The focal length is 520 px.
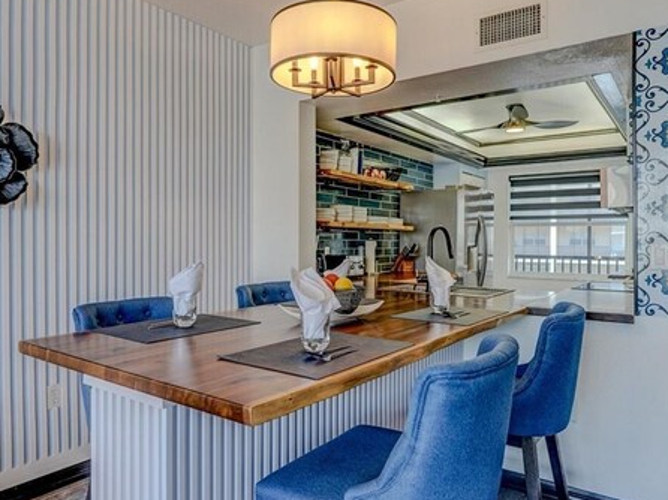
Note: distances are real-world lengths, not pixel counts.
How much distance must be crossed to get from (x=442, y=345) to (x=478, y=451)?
588 millimetres

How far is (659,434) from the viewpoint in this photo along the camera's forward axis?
2310 millimetres

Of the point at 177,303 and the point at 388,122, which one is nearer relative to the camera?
the point at 177,303

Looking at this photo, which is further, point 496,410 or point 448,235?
point 448,235

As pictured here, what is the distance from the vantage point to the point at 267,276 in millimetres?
3671

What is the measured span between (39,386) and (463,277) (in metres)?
4.09

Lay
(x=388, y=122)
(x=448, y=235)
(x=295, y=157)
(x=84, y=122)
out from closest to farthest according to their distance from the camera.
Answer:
1. (x=84, y=122)
2. (x=295, y=157)
3. (x=388, y=122)
4. (x=448, y=235)

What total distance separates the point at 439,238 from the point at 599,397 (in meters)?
2.94

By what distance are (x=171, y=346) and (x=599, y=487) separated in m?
2.14

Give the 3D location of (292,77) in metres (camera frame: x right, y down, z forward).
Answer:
(-0.16, -0.67, 2.03)

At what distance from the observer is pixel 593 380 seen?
2481mm

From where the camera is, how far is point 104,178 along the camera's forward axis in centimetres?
286

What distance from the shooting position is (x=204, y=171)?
11.2ft

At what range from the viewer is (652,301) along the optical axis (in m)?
2.32

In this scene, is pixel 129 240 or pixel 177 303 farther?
pixel 129 240

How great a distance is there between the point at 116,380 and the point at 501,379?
89 cm

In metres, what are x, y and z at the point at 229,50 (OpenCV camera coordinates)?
(-0.71, -1.35, 3.55)

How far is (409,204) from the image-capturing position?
5463mm

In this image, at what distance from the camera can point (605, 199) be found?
322 cm

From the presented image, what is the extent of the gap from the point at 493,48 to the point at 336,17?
4.26 ft

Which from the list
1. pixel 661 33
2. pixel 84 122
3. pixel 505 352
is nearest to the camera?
pixel 505 352

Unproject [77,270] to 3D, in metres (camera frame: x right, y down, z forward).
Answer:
(-1.36, 0.11, 2.73)

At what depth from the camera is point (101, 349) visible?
1461mm
